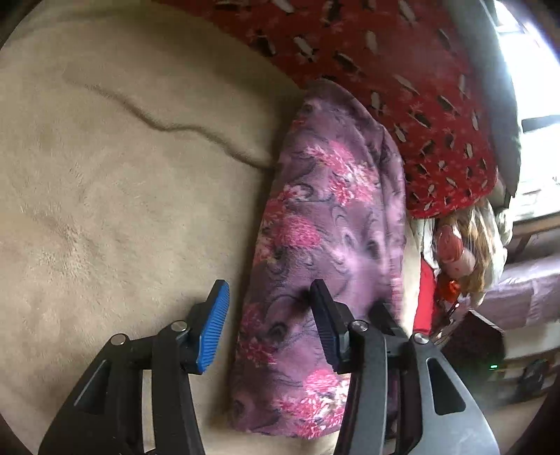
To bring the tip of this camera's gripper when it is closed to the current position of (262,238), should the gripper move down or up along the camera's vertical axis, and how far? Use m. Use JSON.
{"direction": "up", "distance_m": 0.030}

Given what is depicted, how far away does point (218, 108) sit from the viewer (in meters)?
0.163

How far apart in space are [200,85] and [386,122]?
35.4cm

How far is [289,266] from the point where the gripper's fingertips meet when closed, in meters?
0.017

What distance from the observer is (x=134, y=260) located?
0.112 metres

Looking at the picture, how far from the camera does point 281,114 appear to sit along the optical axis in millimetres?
208

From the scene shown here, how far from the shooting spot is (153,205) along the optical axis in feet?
0.410

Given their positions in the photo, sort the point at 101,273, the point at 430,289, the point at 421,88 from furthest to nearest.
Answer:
the point at 430,289
the point at 421,88
the point at 101,273

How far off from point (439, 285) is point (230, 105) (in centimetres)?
96.4

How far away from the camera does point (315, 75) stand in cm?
28.7

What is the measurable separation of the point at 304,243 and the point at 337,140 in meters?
0.098

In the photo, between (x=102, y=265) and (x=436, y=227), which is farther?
(x=436, y=227)

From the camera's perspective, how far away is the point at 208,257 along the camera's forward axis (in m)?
0.141

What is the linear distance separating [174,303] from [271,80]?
0.249 m

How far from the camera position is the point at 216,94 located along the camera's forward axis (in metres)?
0.162

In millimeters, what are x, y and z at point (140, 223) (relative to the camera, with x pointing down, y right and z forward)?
(-5, -85, 118)

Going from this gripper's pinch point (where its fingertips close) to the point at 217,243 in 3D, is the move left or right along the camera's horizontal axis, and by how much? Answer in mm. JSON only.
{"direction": "left", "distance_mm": 40}

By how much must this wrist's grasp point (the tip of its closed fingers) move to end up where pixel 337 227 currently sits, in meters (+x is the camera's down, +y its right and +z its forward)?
(-0.037, 0.043, 0.012)

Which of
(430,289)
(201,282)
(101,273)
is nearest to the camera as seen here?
(101,273)

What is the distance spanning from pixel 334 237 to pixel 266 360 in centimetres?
8.8

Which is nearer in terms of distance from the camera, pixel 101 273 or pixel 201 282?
pixel 101 273

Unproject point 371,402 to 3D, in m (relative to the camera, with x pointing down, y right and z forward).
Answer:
(0.047, 0.026, 0.041)

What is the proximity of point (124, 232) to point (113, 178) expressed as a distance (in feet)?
0.122

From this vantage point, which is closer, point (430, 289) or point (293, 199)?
point (293, 199)

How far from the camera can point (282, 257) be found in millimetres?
129

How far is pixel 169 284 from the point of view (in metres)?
0.122

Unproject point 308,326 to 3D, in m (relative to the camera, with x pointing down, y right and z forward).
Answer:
(0.056, 0.019, 0.116)
